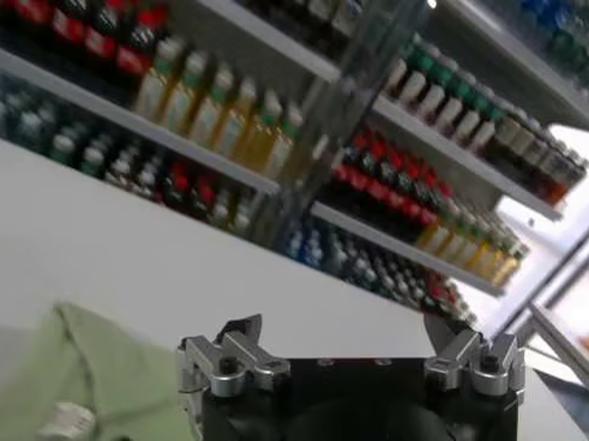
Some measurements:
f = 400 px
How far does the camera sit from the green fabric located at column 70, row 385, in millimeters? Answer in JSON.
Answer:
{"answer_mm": 310}
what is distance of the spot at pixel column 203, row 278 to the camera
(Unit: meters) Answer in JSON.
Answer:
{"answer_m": 0.503}
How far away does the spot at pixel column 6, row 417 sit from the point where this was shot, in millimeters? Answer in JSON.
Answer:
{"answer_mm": 273}
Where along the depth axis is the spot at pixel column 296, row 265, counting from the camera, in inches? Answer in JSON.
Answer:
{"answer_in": 25.7}
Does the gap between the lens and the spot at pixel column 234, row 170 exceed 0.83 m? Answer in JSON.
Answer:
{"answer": true}
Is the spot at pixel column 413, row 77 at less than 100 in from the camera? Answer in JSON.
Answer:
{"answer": true}
